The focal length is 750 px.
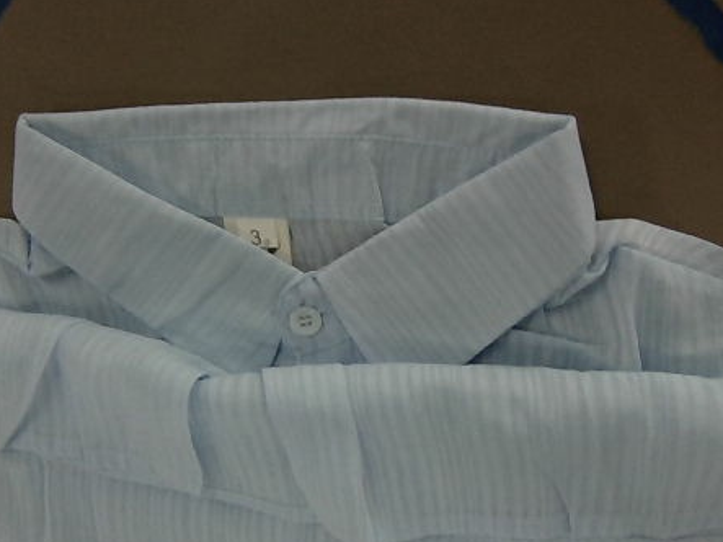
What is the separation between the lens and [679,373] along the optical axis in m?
0.267

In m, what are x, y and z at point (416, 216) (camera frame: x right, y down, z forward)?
(0.020, -0.019, 0.269)

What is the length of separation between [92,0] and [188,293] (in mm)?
111

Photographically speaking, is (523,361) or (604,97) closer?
(604,97)

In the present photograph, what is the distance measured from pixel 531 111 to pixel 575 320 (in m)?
0.075

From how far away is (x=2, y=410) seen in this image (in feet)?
1.074

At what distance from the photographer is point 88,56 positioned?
0.911ft

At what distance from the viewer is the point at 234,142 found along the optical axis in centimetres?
27.6

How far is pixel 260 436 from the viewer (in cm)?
30.2

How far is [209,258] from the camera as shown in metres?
0.290

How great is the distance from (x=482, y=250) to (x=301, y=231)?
6.7cm

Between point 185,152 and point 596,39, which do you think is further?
point 185,152

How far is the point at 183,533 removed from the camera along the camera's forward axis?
12.80 inches

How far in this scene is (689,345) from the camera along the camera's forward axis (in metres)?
0.264

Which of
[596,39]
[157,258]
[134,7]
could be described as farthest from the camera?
[157,258]

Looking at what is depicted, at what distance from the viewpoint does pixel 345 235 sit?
0.915ft

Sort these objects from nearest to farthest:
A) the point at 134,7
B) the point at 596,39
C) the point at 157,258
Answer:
the point at 596,39 → the point at 134,7 → the point at 157,258

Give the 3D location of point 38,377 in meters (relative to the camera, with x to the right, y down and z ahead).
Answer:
(-0.137, 0.046, 0.319)

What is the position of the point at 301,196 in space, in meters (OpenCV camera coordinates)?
(-0.022, -0.027, 0.278)

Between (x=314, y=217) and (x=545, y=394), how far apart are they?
4.19 inches

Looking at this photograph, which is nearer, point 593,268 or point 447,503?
point 593,268

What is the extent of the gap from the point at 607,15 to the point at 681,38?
0.94 inches

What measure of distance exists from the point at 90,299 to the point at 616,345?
0.671 feet
